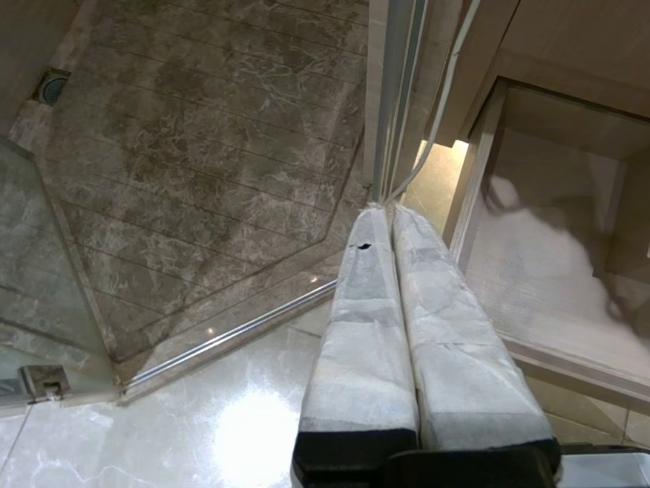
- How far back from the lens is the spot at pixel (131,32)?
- 44.2 in
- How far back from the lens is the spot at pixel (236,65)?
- 42.7 in
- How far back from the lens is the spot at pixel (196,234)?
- 38.9 in
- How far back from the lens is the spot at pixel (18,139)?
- 41.9 in
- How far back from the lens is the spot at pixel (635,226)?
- 26.5 in
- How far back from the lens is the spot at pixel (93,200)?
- 40.2 in
